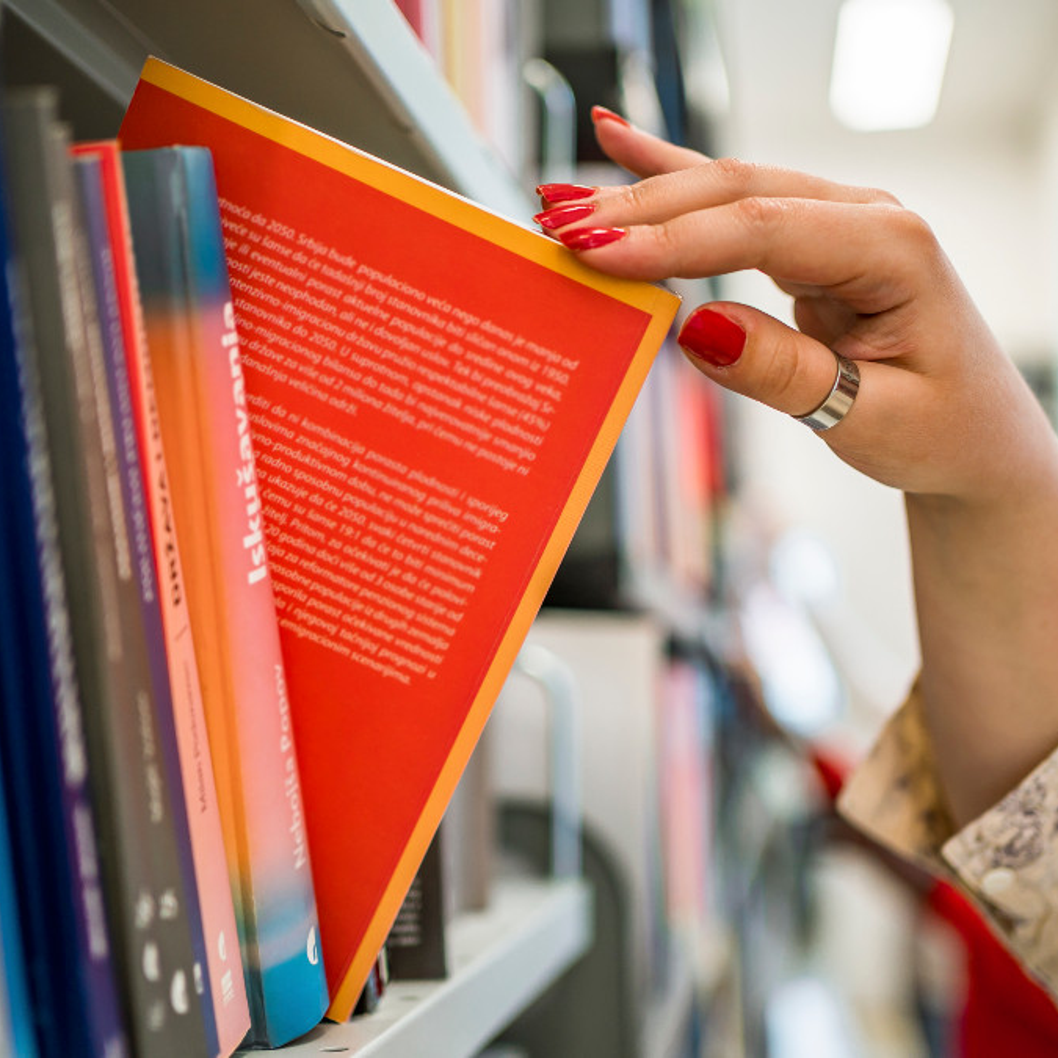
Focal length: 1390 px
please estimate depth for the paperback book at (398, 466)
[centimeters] About 33.8 cm
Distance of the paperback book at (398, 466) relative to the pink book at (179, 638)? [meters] About 0.067 m
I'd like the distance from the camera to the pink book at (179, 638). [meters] About 0.310 m
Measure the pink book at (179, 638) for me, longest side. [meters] About 0.203 m
